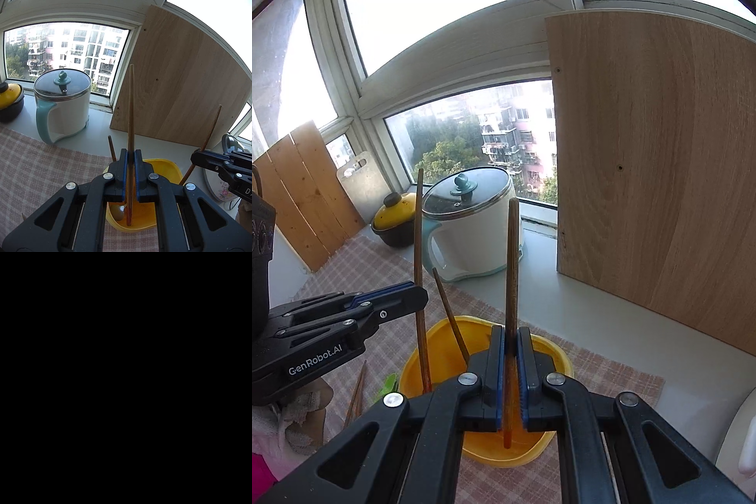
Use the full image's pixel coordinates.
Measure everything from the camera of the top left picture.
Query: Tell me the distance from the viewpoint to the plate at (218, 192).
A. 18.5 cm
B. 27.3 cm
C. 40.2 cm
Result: B
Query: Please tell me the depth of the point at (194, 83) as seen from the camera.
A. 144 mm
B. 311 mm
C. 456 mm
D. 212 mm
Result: B
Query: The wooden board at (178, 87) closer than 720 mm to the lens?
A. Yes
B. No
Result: A
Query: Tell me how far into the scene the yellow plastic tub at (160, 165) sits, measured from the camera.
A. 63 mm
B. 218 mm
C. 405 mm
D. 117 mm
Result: B
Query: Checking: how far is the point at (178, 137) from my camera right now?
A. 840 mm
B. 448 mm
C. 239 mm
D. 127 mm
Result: B
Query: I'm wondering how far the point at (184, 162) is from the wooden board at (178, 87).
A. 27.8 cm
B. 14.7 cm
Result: A
